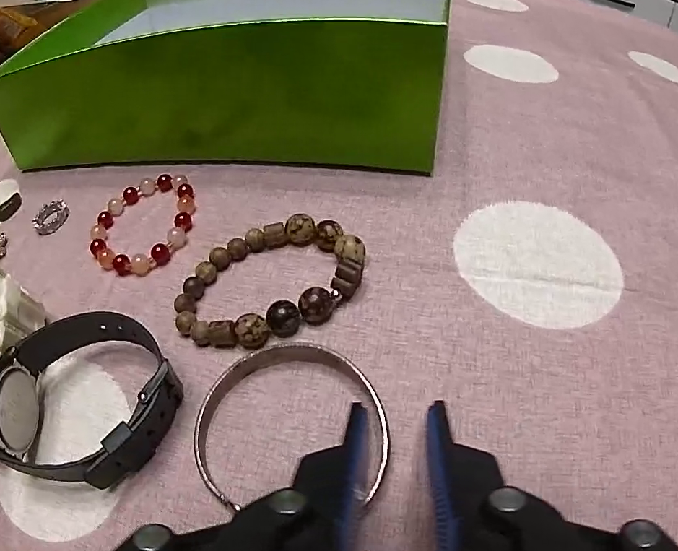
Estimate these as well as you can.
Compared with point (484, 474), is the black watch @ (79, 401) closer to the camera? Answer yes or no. no
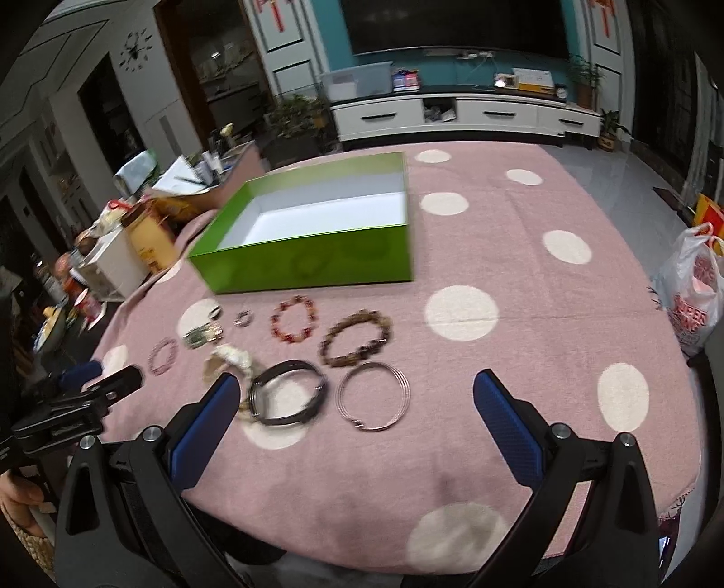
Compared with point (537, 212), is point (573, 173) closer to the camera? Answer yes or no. no
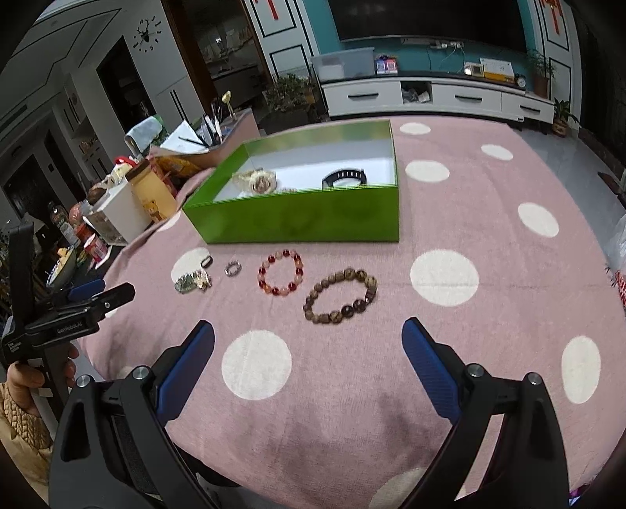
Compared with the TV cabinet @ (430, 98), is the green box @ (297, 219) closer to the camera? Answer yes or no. yes
